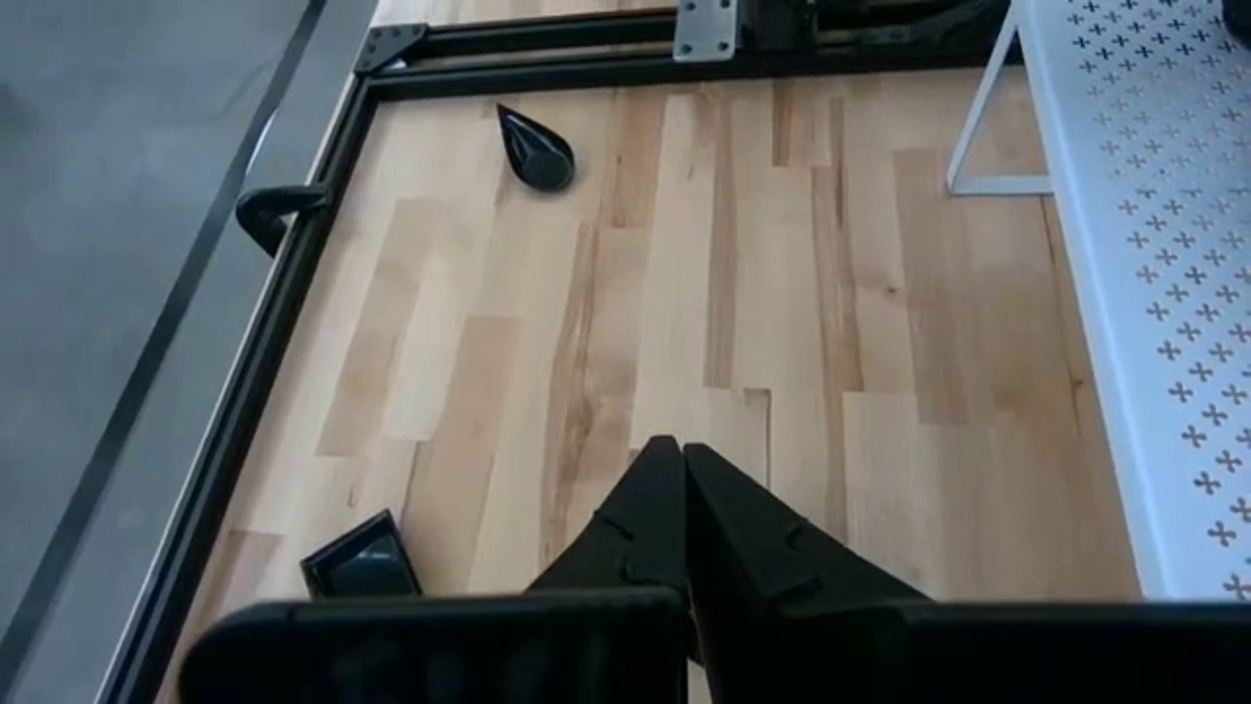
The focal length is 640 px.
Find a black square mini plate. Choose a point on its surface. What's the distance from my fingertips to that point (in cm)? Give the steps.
Where the fingertips would meet: pixel (689, 468), depth ≈ 11.0 cm
Black square mini plate: pixel (358, 568), depth ≈ 38.4 cm
Ahead = object depth − fingertip depth = 38.4 − 11.0 = 27.4 cm
Right of the fingertips ≈ -17.6 cm
Down from the fingertips ≈ 10.9 cm
Total distance = √(ahead² + right² + down²) = √(27.4² + (-17.6)² + 10.9²) = 34.3 cm
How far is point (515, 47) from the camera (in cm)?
58.1
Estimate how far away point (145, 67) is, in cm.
216.8
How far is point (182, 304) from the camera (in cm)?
166.0
